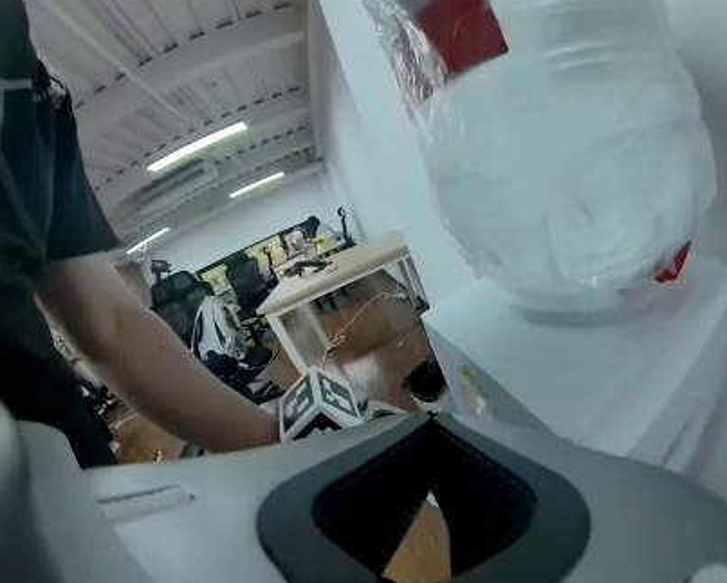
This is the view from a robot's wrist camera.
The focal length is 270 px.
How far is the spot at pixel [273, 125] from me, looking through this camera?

148.6 in

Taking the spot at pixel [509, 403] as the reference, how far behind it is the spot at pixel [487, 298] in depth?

5.1 in

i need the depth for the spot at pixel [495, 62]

4.4 in

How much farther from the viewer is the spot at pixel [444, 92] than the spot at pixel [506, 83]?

1.5 in

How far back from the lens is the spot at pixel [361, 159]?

87.9 in

